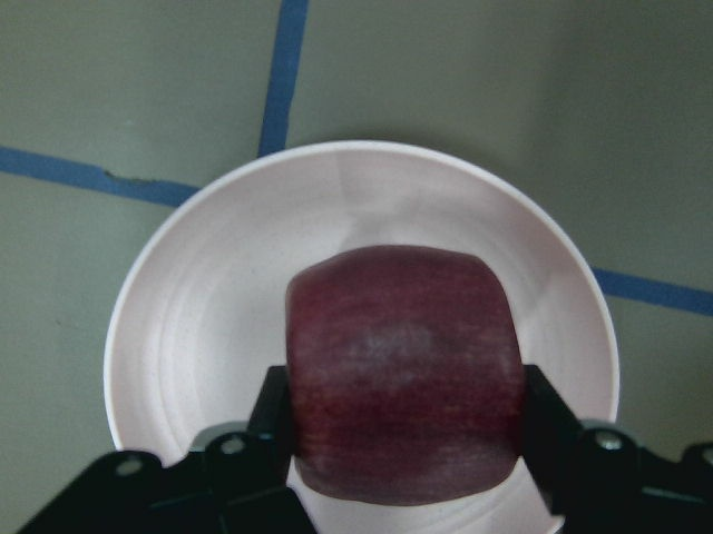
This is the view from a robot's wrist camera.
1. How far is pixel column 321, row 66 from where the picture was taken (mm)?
roughly 192 millimetres
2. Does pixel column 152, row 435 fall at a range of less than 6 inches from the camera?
no
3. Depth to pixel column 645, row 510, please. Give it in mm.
roughly 79 millimetres
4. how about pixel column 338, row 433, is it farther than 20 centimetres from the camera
no
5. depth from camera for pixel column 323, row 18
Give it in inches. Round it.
roughly 7 inches
